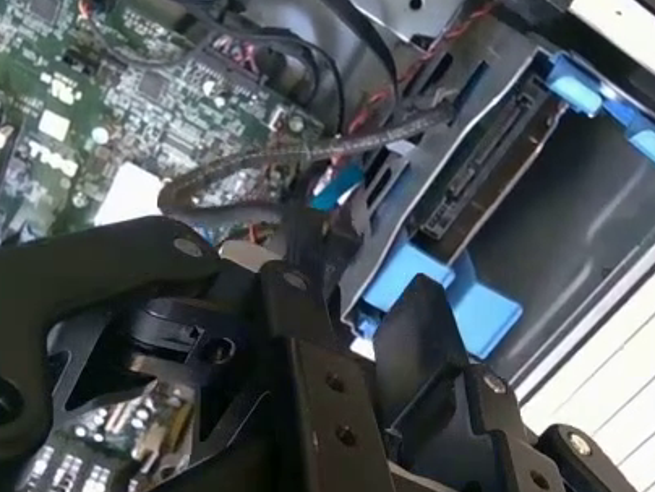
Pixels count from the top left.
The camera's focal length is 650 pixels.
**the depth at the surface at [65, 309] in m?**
It's about 0.083 m away.

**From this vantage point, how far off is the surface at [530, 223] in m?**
0.283 m, roughly.

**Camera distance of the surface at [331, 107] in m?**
Depth: 0.340 m.

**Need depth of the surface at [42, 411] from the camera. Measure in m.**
About 0.068 m from the camera.

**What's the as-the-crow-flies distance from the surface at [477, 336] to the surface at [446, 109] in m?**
I get 0.082 m.

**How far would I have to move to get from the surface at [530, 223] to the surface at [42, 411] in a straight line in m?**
About 0.247 m, straight-line.

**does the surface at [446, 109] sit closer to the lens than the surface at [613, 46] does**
no

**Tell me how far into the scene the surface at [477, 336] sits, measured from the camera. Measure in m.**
It's roughly 0.233 m from the lens.

